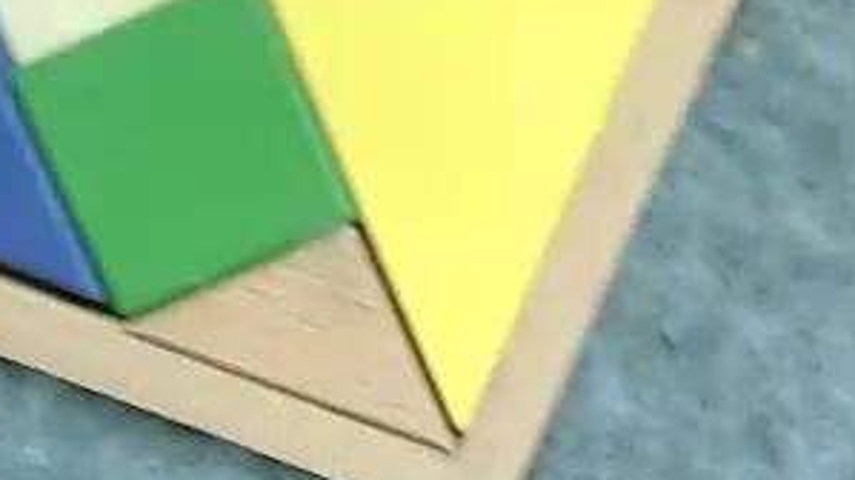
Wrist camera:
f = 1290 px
0.06 m wide hole, the green square at (175, 124) pass or not
Answer:
yep
